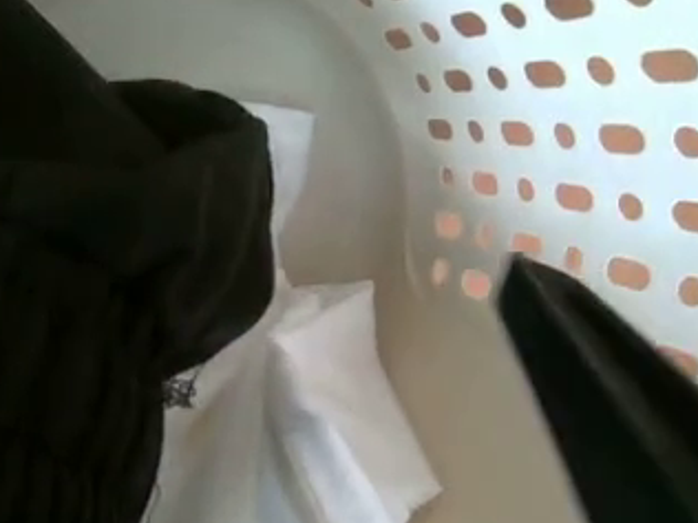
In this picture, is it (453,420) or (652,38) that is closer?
(652,38)

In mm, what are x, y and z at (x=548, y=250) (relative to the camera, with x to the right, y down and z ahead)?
(109, -5, 433)

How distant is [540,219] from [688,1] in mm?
146

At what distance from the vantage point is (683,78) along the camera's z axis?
35.0cm

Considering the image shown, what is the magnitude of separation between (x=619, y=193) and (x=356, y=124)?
0.584 ft

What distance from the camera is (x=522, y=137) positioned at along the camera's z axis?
44.8 centimetres

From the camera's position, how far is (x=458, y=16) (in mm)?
440

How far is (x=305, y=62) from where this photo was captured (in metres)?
0.487

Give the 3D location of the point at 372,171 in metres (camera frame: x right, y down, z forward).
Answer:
(0.014, -0.061, 0.510)

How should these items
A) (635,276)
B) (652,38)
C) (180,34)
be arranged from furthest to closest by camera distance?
1. (180,34)
2. (635,276)
3. (652,38)

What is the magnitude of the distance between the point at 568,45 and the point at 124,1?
252mm

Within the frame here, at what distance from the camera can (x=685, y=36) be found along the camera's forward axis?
338mm

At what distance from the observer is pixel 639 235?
1.289 feet

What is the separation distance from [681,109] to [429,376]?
19.0 centimetres

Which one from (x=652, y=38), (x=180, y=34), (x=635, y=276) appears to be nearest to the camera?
(x=652, y=38)

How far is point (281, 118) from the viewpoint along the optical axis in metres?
0.484

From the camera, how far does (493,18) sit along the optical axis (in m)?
0.422

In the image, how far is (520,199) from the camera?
1.496 ft

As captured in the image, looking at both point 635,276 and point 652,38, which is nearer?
point 652,38

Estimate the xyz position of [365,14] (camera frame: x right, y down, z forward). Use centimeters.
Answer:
(0.8, -15.6, 47.8)

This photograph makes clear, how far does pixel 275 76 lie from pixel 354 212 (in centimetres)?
10.6

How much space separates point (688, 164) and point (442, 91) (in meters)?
0.164
